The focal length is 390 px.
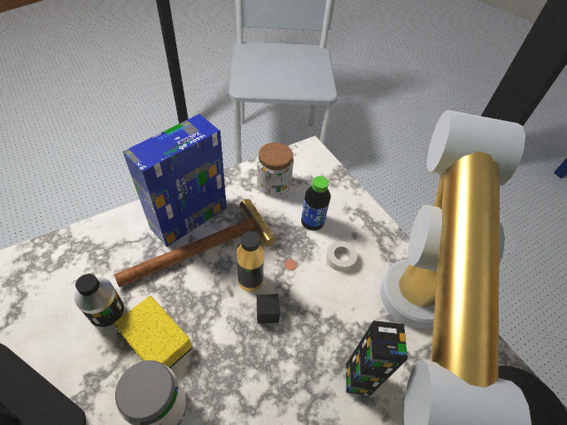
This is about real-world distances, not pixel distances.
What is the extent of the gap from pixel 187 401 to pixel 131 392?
129mm

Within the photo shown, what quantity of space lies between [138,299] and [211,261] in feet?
0.47

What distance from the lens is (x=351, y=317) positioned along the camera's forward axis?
2.263 ft

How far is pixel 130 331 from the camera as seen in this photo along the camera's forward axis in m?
0.61

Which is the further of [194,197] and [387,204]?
[387,204]

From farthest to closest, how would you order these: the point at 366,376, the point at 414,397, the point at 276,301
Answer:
the point at 276,301
the point at 366,376
the point at 414,397

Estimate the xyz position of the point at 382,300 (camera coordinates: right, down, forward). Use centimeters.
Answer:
(18.0, 16.1, 70.8)

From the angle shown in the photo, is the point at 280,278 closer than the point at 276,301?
No

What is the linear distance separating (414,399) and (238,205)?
0.50 metres

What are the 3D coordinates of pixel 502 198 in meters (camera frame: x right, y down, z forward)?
(1.079, -0.068, 1.912)

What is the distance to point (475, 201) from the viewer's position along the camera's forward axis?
0.51 m

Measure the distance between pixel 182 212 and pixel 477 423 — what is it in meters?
0.55

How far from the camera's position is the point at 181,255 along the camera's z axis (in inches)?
28.31

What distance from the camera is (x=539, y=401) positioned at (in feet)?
2.02

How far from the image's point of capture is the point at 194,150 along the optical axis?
639 millimetres

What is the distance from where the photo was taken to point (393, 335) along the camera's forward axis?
0.48 meters

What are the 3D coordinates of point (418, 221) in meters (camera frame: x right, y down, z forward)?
(0.208, 0.014, 0.598)

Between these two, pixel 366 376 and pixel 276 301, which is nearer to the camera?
pixel 366 376

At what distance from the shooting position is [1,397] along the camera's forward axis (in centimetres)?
56.8

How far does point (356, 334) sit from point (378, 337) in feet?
0.66

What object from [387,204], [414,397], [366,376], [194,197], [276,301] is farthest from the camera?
[387,204]

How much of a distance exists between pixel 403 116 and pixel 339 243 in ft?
5.67

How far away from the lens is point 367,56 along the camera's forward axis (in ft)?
8.67
